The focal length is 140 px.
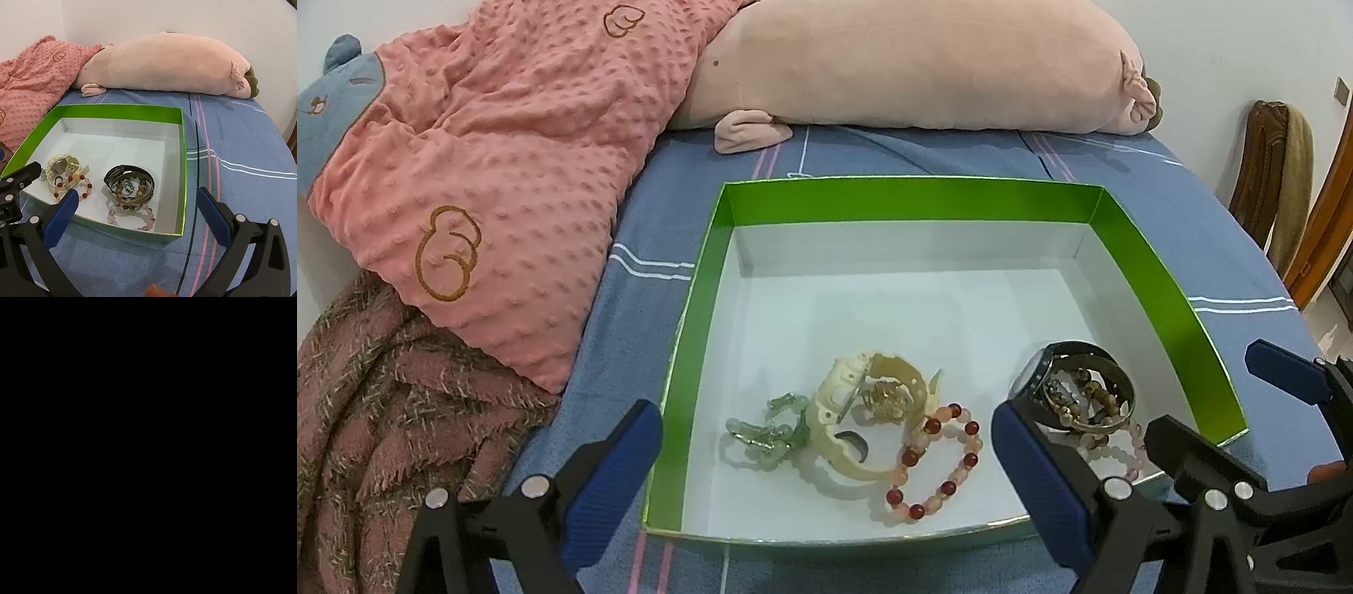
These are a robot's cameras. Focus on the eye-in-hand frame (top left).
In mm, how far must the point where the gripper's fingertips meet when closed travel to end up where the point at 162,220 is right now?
84

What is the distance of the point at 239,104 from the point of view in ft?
1.406

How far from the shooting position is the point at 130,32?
472mm

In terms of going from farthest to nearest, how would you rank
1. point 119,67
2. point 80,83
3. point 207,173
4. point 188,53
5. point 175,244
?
point 80,83 > point 119,67 > point 188,53 > point 207,173 > point 175,244

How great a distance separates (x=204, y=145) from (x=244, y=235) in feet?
0.728

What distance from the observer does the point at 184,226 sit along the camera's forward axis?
107 millimetres

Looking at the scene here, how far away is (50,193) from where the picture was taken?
196 millimetres

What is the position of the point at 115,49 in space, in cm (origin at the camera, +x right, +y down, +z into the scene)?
(-11.0, -35.5, 40.5)

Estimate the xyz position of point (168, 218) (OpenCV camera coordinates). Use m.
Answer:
(0.029, 0.098, 0.179)

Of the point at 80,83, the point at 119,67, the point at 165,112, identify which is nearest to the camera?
the point at 165,112

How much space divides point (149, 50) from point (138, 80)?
0.106 metres

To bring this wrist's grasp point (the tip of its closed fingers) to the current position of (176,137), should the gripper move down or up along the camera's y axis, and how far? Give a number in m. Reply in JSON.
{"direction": "up", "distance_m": 0.060}

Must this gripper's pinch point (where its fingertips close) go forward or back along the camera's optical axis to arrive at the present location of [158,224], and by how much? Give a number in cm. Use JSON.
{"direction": "forward", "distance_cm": 4.4}

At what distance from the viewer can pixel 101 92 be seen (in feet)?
1.488

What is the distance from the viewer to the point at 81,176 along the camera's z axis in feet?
0.660

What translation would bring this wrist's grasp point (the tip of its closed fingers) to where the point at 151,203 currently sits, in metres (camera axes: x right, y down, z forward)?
(0.013, 0.043, 0.067)

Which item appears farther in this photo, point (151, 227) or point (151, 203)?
point (151, 203)

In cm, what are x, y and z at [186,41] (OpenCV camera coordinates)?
(12.8, -34.1, 34.3)

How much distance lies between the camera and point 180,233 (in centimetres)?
10.4

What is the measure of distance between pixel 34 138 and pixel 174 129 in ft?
0.923

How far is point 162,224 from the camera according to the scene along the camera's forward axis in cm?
17.2

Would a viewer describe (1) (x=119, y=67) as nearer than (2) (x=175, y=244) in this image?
No

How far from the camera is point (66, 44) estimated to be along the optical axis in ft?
1.264

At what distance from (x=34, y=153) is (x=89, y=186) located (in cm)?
14.4

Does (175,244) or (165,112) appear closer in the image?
(175,244)

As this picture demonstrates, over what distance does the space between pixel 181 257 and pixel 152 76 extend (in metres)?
0.440

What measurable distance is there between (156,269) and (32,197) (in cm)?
18.3
